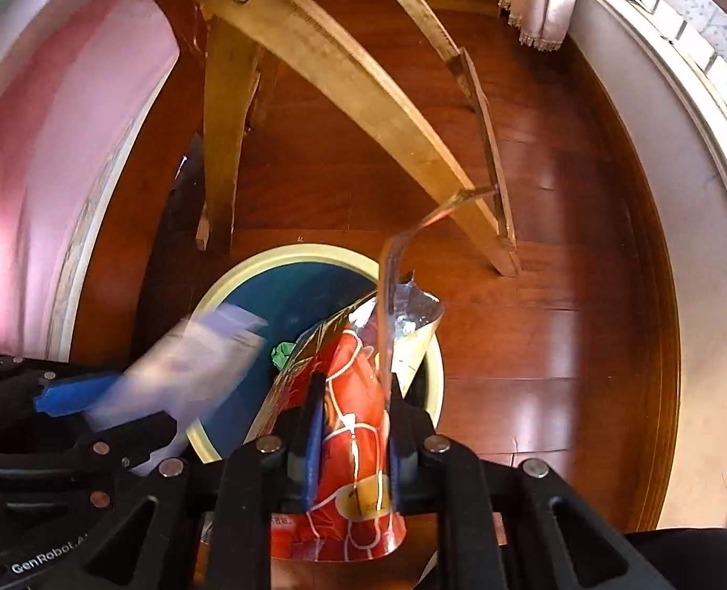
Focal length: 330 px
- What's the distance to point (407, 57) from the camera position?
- 705 mm
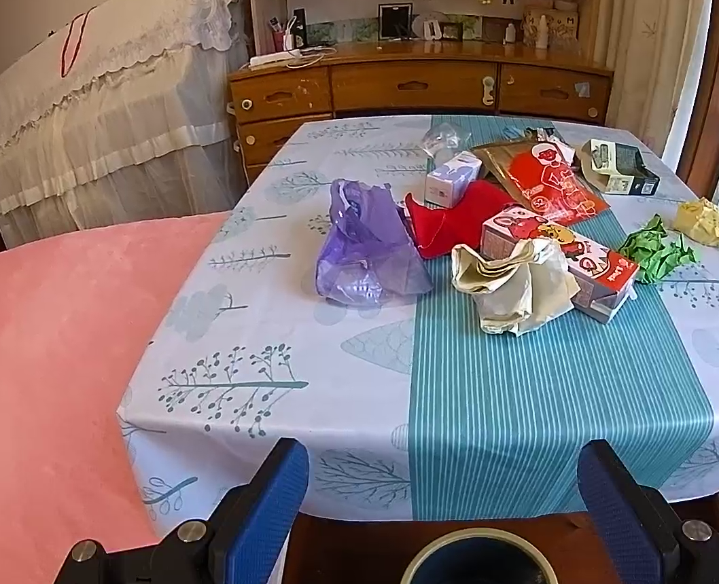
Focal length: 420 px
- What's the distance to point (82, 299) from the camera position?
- 656 mm
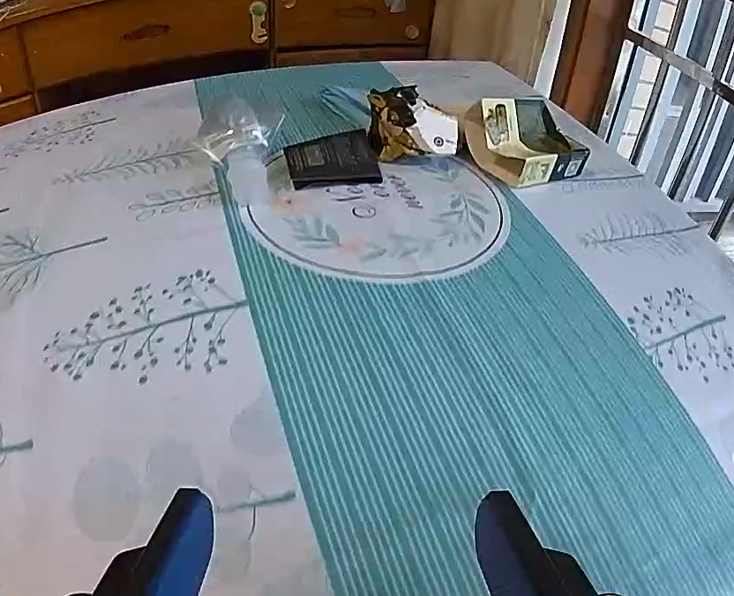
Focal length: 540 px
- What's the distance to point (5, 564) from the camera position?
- 187 mm
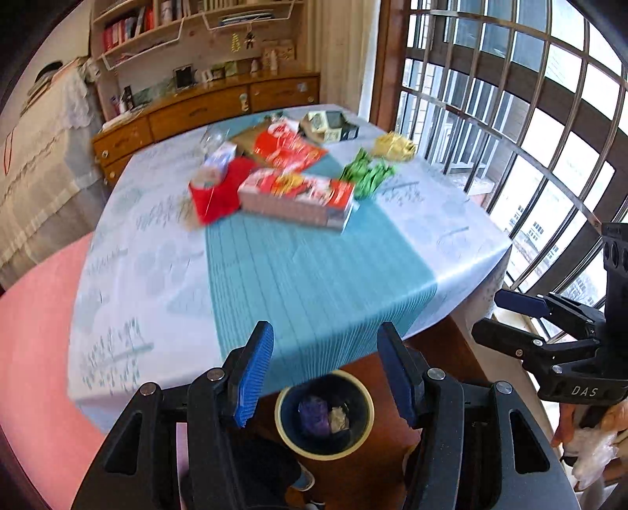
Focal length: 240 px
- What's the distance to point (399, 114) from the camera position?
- 886 mm
